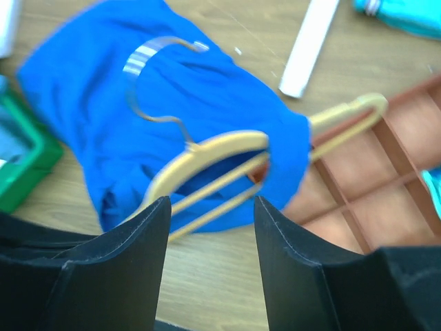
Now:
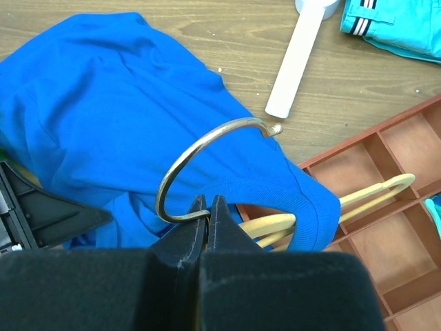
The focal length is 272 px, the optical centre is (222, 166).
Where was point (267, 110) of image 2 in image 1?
[281, 89]
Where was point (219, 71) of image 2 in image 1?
[236, 51]
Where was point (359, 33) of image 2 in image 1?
[372, 12]
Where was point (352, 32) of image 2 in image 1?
[366, 12]
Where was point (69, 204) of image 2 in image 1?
moved
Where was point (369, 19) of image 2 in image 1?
out of view
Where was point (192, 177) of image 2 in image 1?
hidden
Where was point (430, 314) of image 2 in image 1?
hidden
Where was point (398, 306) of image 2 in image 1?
hidden
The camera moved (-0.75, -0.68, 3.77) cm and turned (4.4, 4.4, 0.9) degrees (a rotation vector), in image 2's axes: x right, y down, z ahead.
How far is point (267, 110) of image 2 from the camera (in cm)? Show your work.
Same point in image 1: (281, 89)
Lens distortion: small
Corrected for the turn = (281, 89) rotated by (-4.4, -4.4, -0.9) degrees = (258, 111)
Parallax in x = 258 - 267 = -9 px, too small to triangulate
Depth ≈ 33.9 cm
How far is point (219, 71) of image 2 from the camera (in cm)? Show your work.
Same point in image 1: (236, 51)
Lens distortion: small
Corrected for the turn = (236, 51) rotated by (-4.4, -4.4, -0.9) degrees = (213, 75)
Parallax in x = 213 - 219 = -6 px, too small to triangulate
Depth ≈ 38.1 cm
